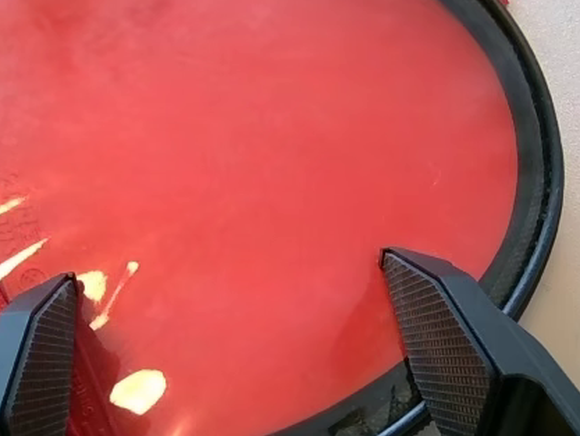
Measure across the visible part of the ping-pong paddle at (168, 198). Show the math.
Physical size ≈ 13.7 cm
Edges: (7, 292), (462, 28)
Apparent size = √((462 − 7)² + (292 − 28)²) = 526 px
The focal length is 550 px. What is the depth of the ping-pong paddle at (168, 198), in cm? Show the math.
Depth = focal length × physical size ÷ apparent size = 550 × 13.7 ÷ 526 = 14.3 cm
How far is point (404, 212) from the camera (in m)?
0.133
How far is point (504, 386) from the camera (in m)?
0.078
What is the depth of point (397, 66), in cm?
14.5
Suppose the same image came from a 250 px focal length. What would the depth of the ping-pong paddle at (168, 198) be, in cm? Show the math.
Depth = focal length × physical size ÷ apparent size = 250 × 13.7 ÷ 526 = 6.5 cm
